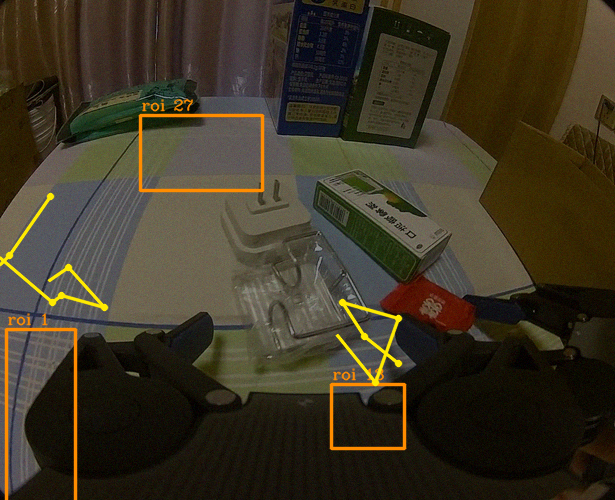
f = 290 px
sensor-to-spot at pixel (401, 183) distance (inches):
13.0
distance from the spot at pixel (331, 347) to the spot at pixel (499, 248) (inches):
9.4
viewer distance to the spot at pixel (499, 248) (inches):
10.8
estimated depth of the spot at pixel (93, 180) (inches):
9.9
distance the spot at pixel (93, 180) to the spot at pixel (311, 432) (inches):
13.0
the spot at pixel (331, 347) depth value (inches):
6.7
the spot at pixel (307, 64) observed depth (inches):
12.1
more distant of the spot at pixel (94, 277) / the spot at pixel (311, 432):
spot at pixel (94, 277)
